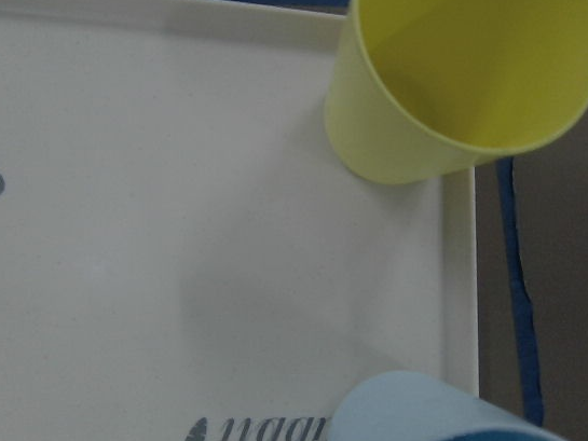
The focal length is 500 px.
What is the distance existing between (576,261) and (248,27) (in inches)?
7.18

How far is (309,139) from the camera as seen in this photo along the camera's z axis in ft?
0.72

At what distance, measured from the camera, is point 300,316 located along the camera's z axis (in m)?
0.21

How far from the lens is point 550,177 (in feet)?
0.77

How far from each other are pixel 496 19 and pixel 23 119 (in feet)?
0.60

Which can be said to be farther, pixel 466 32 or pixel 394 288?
pixel 394 288

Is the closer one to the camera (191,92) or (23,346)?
(23,346)

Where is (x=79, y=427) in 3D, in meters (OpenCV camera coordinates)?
(-0.081, 0.078, 0.187)

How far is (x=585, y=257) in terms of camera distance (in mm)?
232

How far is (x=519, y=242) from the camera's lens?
228 millimetres

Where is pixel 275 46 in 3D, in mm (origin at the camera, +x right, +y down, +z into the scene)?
(-8, -75, 221)

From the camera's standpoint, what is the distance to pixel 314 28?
0.22 metres

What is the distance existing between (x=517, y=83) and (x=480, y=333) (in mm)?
107

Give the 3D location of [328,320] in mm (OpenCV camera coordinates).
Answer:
(14, 42, 207)

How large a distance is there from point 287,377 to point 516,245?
0.12m

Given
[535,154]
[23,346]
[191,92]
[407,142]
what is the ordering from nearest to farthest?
[407,142], [23,346], [191,92], [535,154]

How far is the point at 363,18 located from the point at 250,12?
0.06 meters

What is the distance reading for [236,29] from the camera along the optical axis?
0.22 meters

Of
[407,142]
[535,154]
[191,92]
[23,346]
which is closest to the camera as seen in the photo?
[407,142]

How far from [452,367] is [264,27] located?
0.542 ft

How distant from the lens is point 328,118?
0.21 metres

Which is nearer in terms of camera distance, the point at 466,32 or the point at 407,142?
the point at 407,142

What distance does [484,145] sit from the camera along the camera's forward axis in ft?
0.63
